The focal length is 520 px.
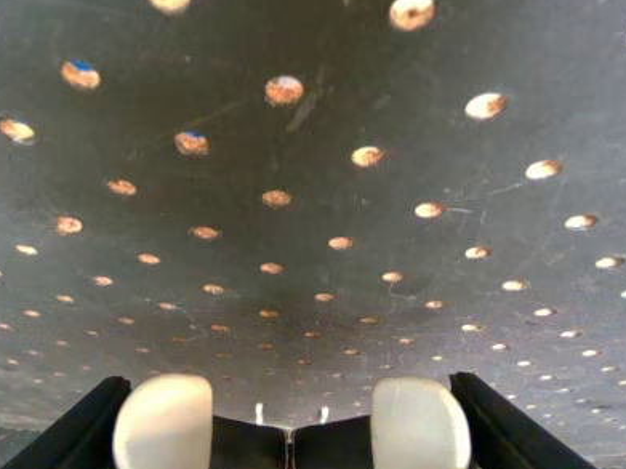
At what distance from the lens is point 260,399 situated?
209 mm

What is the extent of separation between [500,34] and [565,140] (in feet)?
0.069

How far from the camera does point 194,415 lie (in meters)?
0.076

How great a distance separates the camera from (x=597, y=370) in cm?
16.4

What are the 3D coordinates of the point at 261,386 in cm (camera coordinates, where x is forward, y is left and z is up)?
(19.1, 1.9, -5.6)

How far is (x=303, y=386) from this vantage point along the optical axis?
0.619ft

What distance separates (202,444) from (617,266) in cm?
7.8

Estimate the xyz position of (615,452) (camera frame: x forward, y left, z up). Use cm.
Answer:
(30.4, -16.8, -12.1)

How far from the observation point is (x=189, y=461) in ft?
0.242

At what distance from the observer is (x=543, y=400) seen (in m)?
0.198

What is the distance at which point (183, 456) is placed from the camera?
7.4 cm

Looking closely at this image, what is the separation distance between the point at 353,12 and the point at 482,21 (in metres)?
0.013

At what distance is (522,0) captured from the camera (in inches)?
1.98
